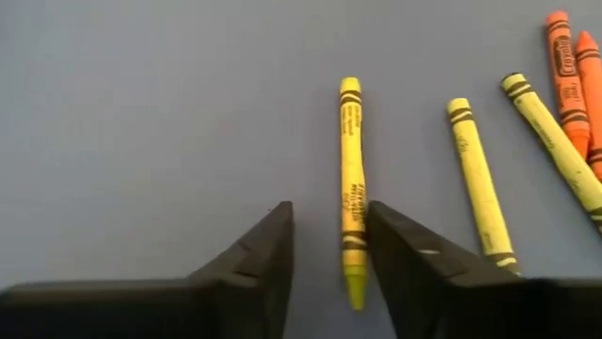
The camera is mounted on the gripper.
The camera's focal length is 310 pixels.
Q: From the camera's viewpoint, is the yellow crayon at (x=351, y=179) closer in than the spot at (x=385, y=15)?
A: yes
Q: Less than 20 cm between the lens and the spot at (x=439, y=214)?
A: yes
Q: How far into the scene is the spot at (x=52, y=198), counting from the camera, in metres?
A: 0.111
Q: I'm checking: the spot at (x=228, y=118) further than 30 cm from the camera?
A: no
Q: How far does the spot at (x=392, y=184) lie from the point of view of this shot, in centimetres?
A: 12.0
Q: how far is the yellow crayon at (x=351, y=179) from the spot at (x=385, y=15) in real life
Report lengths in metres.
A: 0.104
